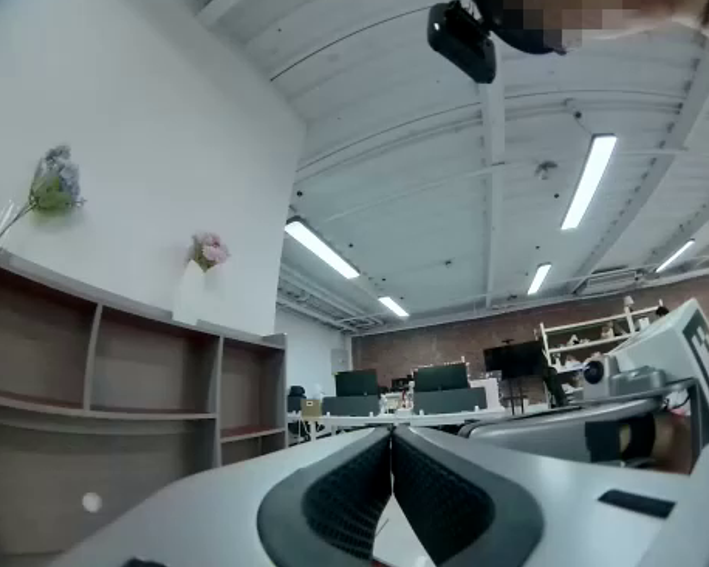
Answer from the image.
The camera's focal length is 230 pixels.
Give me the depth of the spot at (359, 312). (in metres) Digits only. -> 4.88
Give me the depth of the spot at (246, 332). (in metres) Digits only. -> 0.83
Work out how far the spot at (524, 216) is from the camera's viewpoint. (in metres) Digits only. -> 2.34
